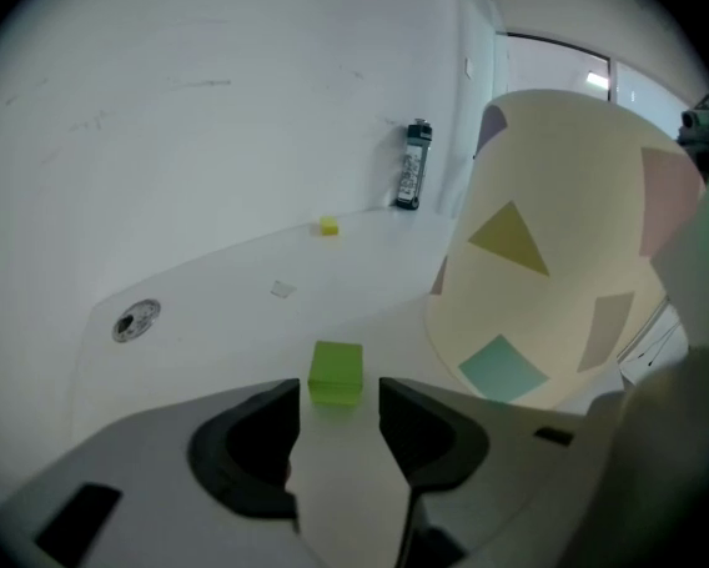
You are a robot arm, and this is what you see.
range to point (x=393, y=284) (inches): 9.4
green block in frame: Y
